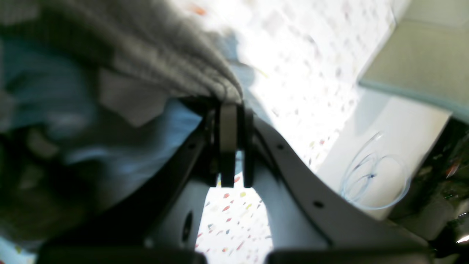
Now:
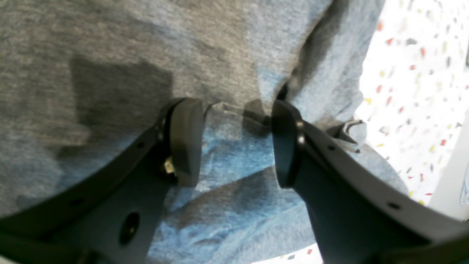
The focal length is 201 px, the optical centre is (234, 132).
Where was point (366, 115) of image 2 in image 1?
[261, 89]
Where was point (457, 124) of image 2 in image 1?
[335, 130]
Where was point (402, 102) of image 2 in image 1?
[294, 91]
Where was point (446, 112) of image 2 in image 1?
[328, 116]
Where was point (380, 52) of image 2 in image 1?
[281, 33]
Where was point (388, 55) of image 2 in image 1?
[287, 40]
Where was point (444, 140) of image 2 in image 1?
[322, 141]
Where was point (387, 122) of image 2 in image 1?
[279, 104]
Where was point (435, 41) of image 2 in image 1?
[326, 48]
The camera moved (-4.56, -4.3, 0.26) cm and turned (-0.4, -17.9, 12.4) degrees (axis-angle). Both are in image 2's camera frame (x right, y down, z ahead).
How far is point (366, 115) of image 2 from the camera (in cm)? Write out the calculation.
In image 1: (261, 89)
Lens distortion: small
With the camera's turn undone = (261, 89) rotated by (0.4, 17.9, -12.4) degrees = (318, 71)
Disparity in x = 318 - 366 = -48 px
Pixels from centre = 318 - 234 = 84 px
Depth = (focal length · move right - pixels from centre · move ahead) / disparity = (201 · (-4.56) - 84 · 0.26) / (-48) = (-916.56 - 21.84) / (-48) = -938.4 / (-48) = 19.6 cm
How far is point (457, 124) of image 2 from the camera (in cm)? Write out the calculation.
In image 1: (335, 130)
Lens distortion: too large to triangulate
Estimated depth ≈ 27.7 cm
